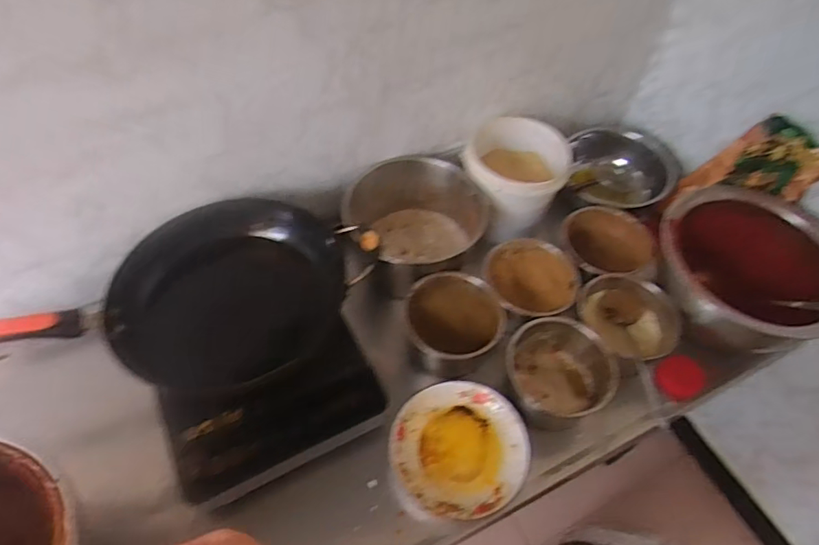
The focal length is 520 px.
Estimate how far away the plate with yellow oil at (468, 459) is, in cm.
74.0
